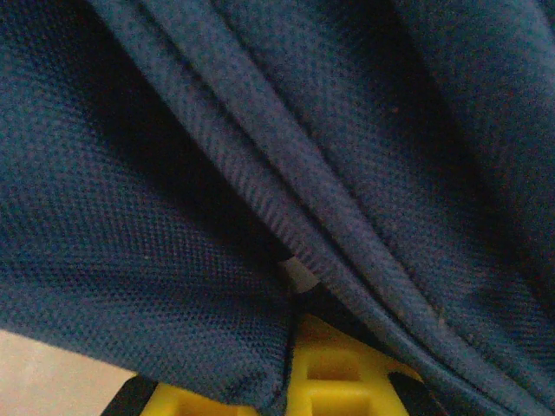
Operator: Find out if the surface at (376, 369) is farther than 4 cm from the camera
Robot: Yes
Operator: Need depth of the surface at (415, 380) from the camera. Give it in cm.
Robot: 6.1 cm
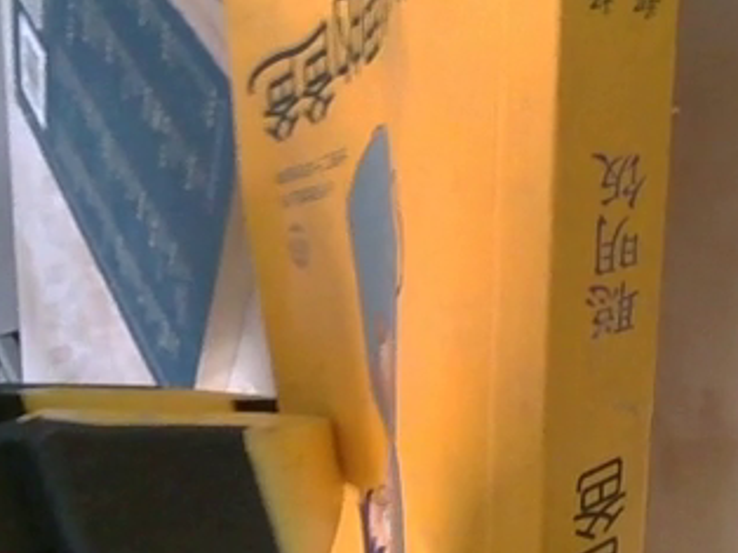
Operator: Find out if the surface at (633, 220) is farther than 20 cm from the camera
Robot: No
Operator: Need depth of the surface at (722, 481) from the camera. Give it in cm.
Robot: 13.0 cm
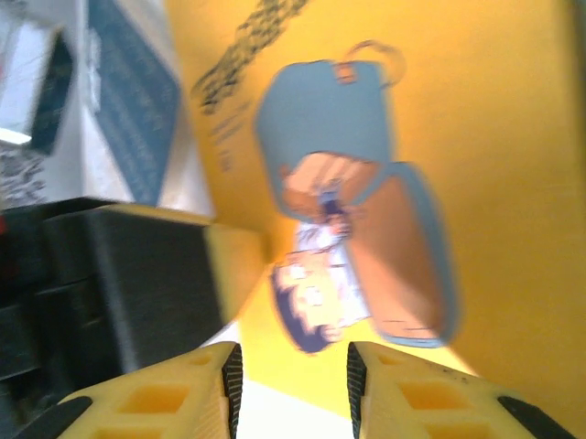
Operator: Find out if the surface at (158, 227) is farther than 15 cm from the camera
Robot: No
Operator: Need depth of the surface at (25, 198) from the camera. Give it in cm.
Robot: 46.8 cm
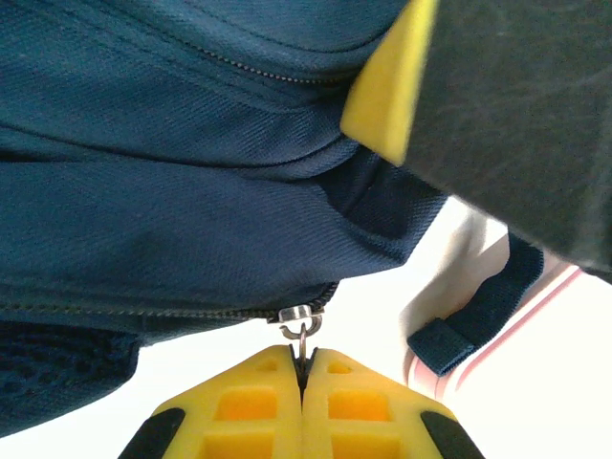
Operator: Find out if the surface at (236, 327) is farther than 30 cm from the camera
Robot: No
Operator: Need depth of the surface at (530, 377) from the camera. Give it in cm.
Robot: 16.2 cm
